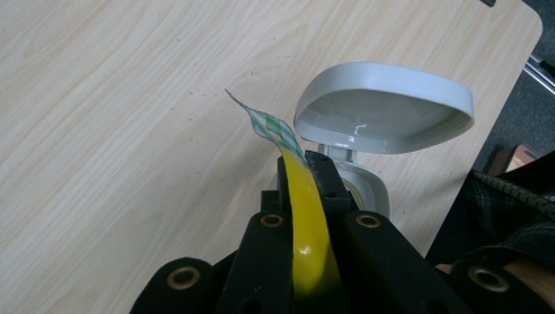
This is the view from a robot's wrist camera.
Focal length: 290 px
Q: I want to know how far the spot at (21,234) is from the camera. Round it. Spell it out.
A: Twenty-three centimetres.
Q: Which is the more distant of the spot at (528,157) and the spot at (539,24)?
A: The spot at (528,157).
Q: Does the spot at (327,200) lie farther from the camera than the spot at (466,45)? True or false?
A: False.
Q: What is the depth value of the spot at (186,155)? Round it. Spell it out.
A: Twenty-six centimetres.
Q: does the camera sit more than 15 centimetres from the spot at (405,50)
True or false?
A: True.
